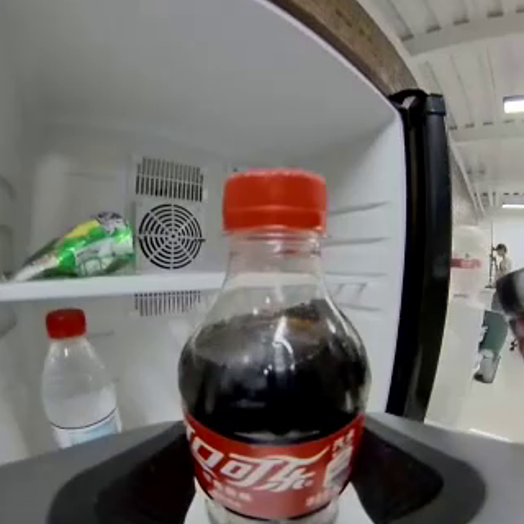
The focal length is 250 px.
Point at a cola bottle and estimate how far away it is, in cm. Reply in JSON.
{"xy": [274, 380], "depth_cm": 7.0}
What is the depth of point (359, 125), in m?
0.251
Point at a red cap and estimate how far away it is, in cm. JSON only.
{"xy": [264, 197], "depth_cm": 7.7}
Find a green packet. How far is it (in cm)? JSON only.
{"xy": [100, 246], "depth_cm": 15.4}
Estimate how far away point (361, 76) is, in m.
0.178
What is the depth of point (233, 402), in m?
0.071
